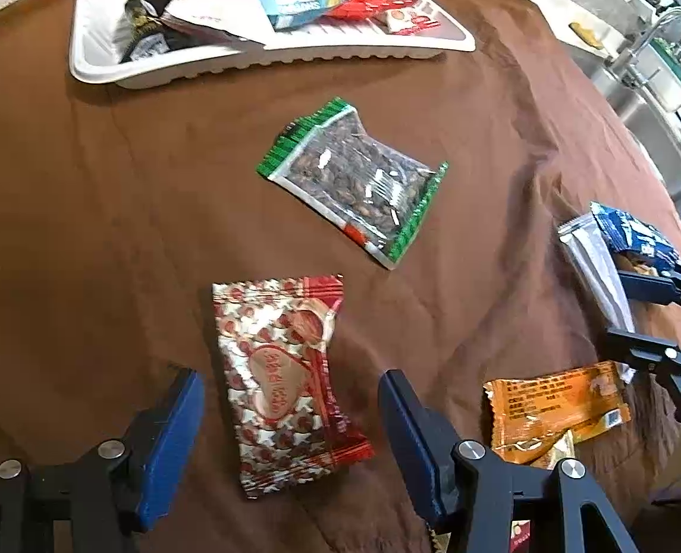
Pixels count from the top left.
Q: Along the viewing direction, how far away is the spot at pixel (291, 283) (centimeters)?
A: 13.4 cm.
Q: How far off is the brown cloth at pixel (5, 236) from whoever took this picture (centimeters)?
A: Maybe 11.0 cm.
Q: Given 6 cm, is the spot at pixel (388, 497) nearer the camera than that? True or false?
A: False
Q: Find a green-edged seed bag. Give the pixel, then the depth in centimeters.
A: (355, 183), 16.4 cm
